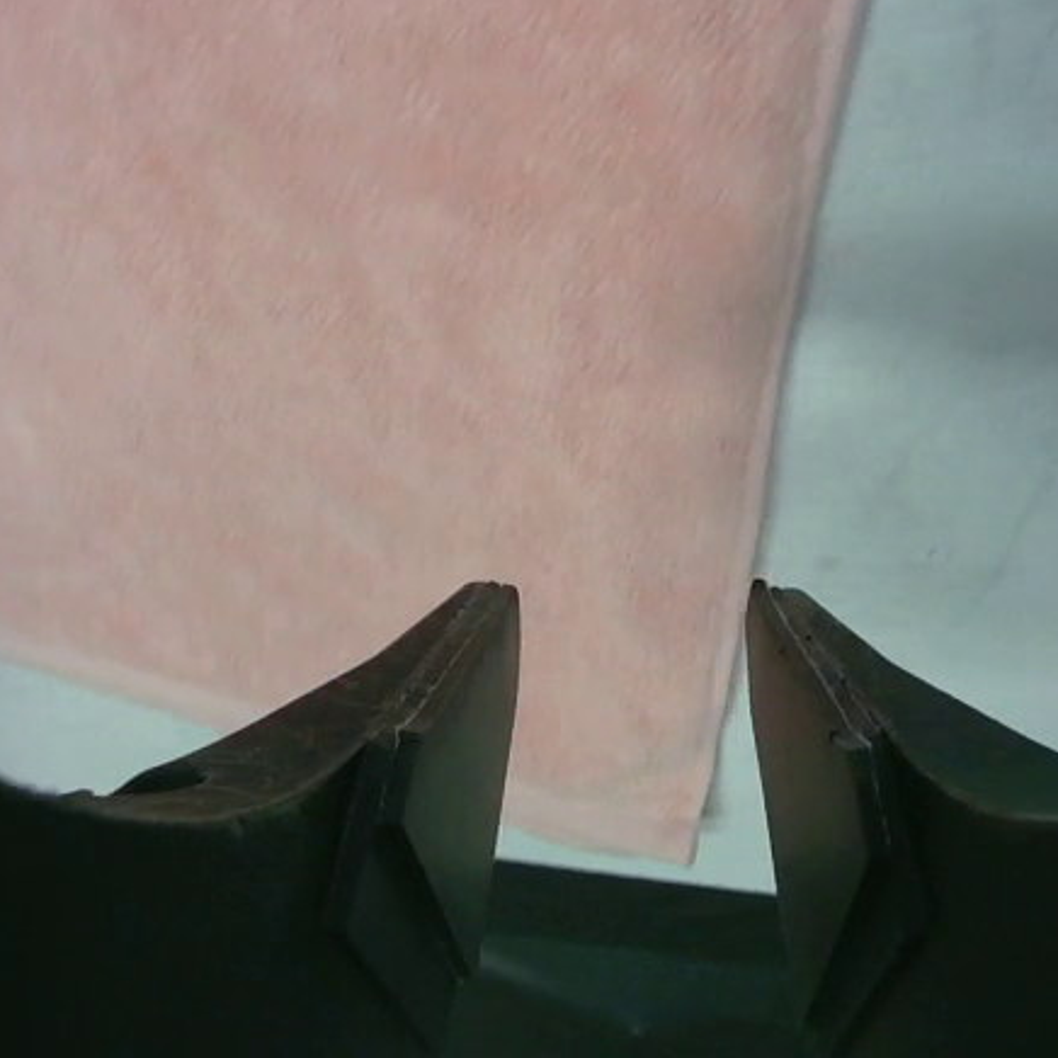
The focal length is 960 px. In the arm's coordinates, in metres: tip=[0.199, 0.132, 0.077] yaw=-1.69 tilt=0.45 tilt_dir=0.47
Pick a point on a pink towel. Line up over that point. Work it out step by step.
Pink towel: pixel (333, 246)
Spot straight below the gripper: (706, 400)
Gap right in the picture: about -0.087 m
Gap up in the picture: about 0.029 m
Picture right, in the arm's axes = (cos(yaw), sin(yaw)) = (cos(-1.69), sin(-1.69)) = (-0.119, -0.993)
Picture up, in the arm's axes = (-sin(yaw), cos(yaw)) = (0.993, -0.119)
Move = gap right * picture right + gap up * picture up = -0.087 * (-0.119, -0.993) + 0.029 * (0.993, -0.119) = (0.039, 0.083) m
New position = tip + move = (0.199, 0.132) + (0.039, 0.083) = (0.238, 0.215) m
Length of the move = sqrt(0.039^2 + 0.083^2) = 0.092 m
Already lined up (within 0.02 m)? 0.092 >= 0.02, so no
